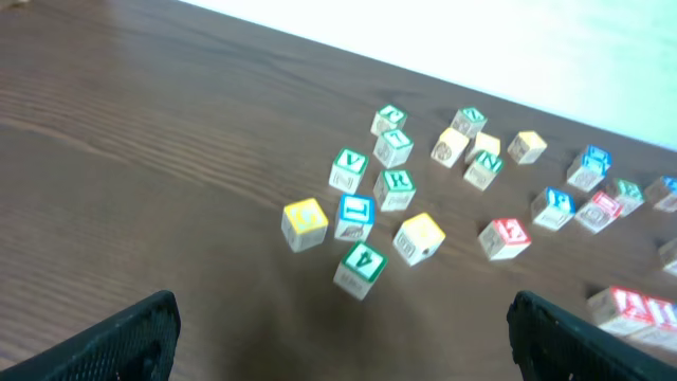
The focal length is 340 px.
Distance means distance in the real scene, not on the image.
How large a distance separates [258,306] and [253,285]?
0.060ft

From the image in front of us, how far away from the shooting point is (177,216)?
30.6cm

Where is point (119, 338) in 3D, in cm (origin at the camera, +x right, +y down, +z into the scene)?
(-4.6, 3.1, 7.1)

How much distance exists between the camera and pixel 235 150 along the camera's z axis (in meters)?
0.37

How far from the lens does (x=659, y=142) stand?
0.56 meters

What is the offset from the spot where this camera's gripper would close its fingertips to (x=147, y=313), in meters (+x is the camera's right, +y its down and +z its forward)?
(-0.045, -0.005, -0.014)

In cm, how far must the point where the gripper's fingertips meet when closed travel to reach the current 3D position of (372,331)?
19.6

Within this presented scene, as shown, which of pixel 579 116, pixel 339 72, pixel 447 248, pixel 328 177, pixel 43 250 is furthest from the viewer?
pixel 579 116

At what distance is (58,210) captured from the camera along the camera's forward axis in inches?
11.34

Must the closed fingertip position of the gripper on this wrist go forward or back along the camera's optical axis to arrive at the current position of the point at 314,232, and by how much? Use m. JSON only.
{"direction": "forward", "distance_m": 0.199}

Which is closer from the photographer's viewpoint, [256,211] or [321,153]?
[256,211]

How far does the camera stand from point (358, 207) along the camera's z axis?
0.31 metres

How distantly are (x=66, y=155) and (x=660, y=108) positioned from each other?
78.8 cm

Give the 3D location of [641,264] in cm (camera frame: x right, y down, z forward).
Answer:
(33.6, 8.1, 37.9)

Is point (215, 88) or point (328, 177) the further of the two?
point (215, 88)

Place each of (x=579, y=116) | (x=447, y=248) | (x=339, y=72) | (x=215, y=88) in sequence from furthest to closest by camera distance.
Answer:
(x=579, y=116)
(x=339, y=72)
(x=215, y=88)
(x=447, y=248)

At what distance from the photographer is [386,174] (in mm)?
350

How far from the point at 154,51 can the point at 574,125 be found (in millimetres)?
649

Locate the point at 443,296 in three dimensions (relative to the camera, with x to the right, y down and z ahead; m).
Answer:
(0.092, 0.094, 0.305)

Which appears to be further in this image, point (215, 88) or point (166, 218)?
point (215, 88)

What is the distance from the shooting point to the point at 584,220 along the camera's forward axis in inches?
15.74

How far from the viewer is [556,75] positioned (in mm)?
521

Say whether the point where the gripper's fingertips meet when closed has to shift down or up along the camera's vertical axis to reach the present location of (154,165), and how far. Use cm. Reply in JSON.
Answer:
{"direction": "up", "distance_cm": 5.9}

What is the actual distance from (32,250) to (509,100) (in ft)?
2.07

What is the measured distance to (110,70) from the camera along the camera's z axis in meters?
0.42

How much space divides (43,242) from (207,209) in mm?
124

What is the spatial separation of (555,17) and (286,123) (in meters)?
0.40
